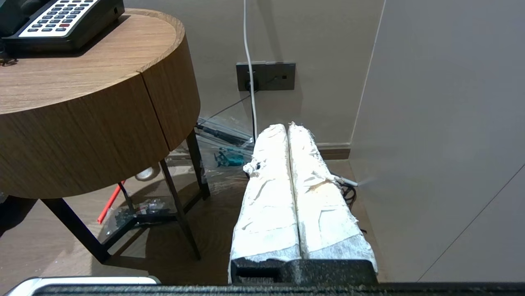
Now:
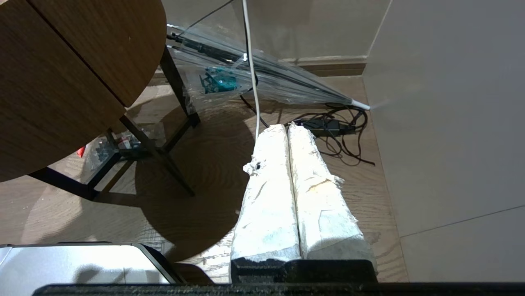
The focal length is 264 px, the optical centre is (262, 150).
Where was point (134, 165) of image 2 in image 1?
[147, 231]
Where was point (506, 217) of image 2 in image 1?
[463, 237]
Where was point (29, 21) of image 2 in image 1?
[139, 86]
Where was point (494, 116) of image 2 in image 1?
[435, 162]
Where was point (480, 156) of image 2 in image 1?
[435, 194]
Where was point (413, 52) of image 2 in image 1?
[379, 132]
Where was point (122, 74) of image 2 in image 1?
[173, 127]
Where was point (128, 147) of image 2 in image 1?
[145, 214]
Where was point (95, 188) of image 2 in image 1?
[108, 251]
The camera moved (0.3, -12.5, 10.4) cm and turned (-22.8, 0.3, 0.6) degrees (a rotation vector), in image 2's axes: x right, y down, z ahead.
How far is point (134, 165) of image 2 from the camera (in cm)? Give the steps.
Same point in image 1: (147, 231)
Lens distortion: small
Without the rotation = (147, 231) rotated by (22.8, -0.3, -0.6) degrees = (150, 125)
Disparity in y = 125 - 165 = -40 px
Pixels from centre = 125 - 150 = -25 px
Depth = (focal length × move down - pixels from centre × move ahead) / disparity = (264 × (-12.5) - (-25) × 10.4) / (-40) = (-3300 - (-260)) / (-40) = -3040 / (-40) = 76.0 cm
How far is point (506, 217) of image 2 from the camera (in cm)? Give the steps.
Same point in image 1: (463, 237)
Lens distortion: too large to triangulate
Depth by eye ≈ 34.4 cm
